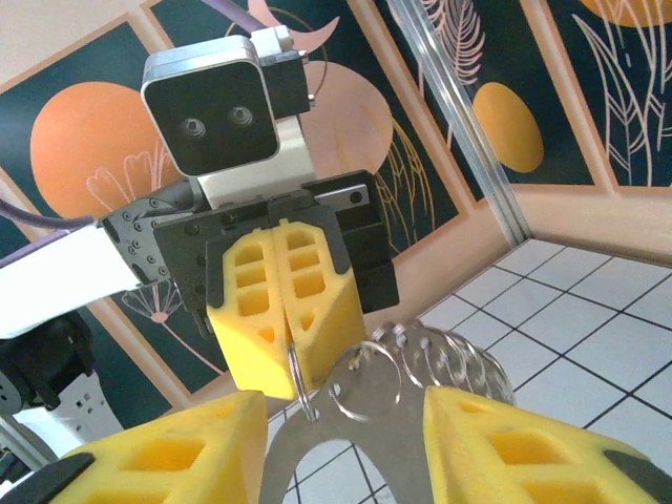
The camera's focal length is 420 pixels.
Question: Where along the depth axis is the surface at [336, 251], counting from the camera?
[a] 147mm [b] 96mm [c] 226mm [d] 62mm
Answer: [a]

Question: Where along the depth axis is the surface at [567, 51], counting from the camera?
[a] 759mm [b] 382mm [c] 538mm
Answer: [c]

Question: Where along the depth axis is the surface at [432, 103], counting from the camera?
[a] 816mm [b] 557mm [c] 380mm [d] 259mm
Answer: [a]

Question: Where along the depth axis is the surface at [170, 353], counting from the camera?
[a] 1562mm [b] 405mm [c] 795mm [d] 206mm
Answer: [c]

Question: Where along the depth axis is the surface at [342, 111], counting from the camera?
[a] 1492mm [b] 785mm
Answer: [b]

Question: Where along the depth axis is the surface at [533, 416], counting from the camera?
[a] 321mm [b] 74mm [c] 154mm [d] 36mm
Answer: [b]

